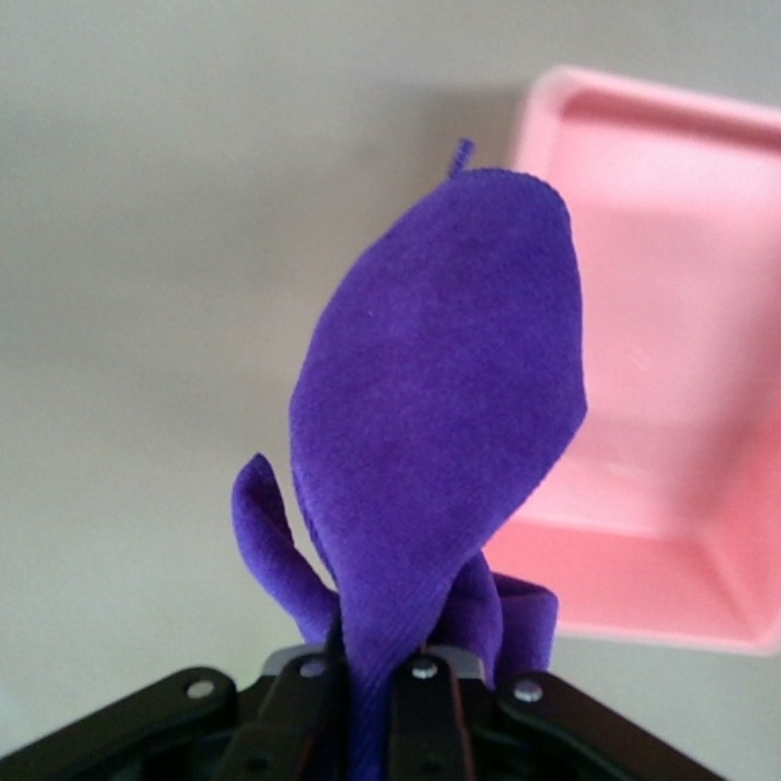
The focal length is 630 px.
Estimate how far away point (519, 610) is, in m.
0.162
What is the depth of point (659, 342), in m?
0.425
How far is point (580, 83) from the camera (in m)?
0.345
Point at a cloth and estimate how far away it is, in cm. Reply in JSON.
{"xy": [436, 402], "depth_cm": 13.5}
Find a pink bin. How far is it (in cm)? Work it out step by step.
Position in the image: (762, 244)
Opposite edges: (703, 645), (740, 104)
Span in pixels = sqrt((740 - 703)**2 + (645 - 104)**2) = 542 px
Real span ~ 33.7 cm
Distance = focal length * real span / span in pixels = 630 * 33.7 / 542 = 39.2 cm
